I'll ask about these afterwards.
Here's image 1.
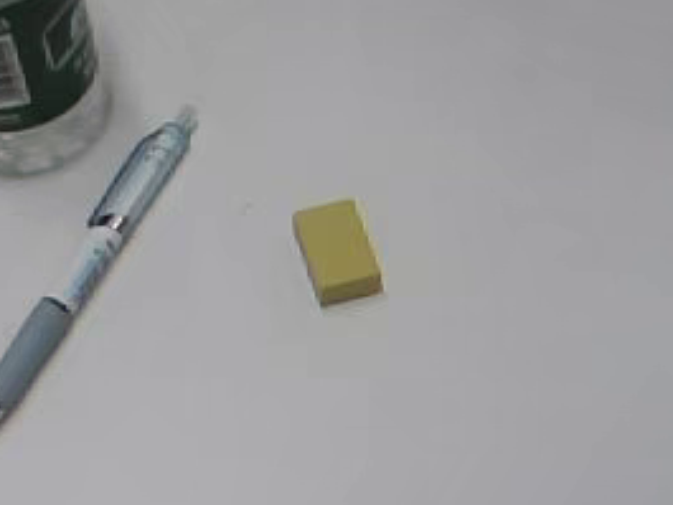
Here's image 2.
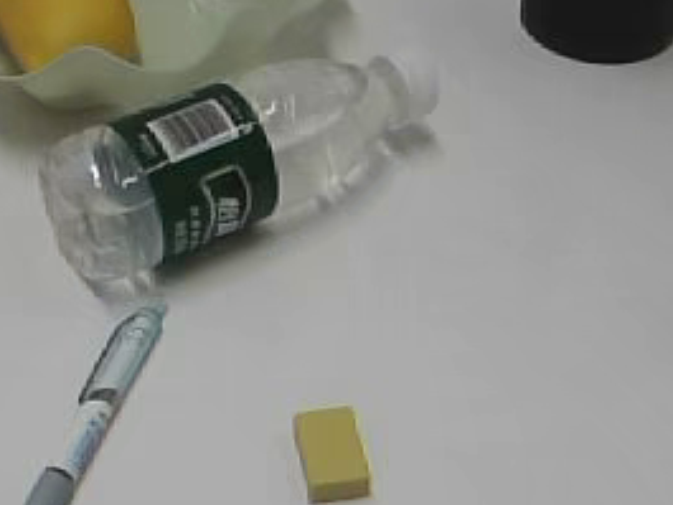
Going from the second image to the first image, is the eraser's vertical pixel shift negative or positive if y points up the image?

Positive.

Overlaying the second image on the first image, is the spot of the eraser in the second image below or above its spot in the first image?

Below.

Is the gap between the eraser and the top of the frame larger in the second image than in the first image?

Yes.

